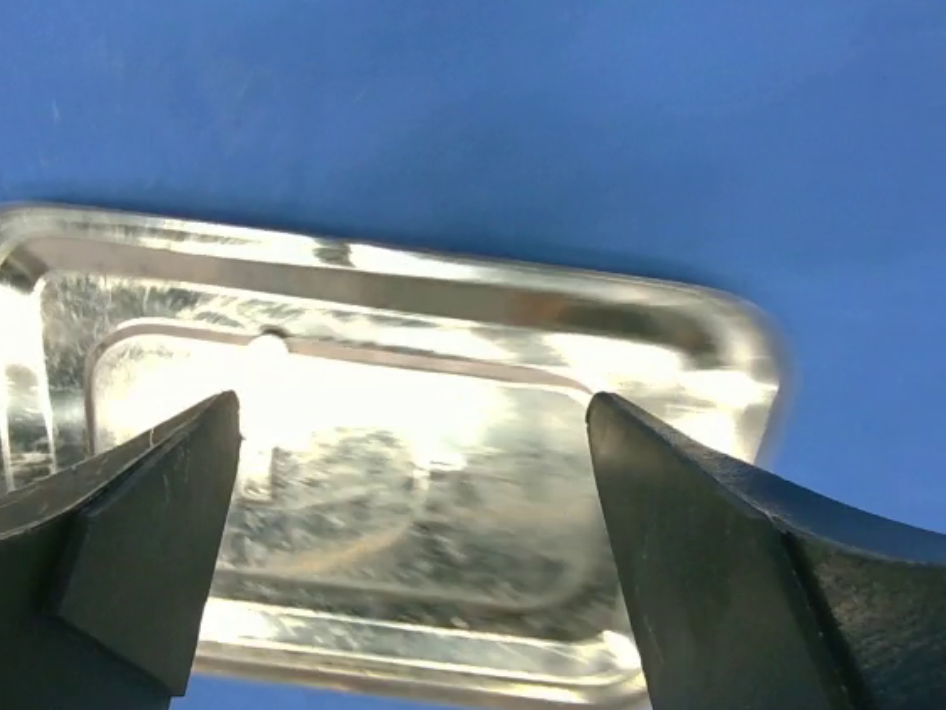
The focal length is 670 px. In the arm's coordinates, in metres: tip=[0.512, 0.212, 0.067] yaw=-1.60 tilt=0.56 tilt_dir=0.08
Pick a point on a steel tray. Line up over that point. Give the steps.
Steel tray: at (373, 274)
Going straight down, the gripper lands at: (426, 339)
Gap right in the image ≈ -0.015 m
Gap up in the image ≈ 0.021 m
Image right, in the arm's axes = (cos(yaw), sin(yaw)) = (cos(-1.60), sin(-1.60)) = (-0.029, -1.000)
Image up, in the arm's axes = (-sin(yaw), cos(yaw)) = (1.000, -0.029)
Move = gap right × image right + gap up × image up = -0.015 × (-0.029, -1.000) + 0.021 × (1.000, -0.029) = (0.021, 0.014) m
Target = tip + move = (0.512, 0.212) + (0.021, 0.014) = (0.533, 0.226) m
Distance to move = √(0.021² + 0.014²) = 0.025 m
Lined up to begin with (within 0.02 m)? 0.025 ≥ 0.02, so no
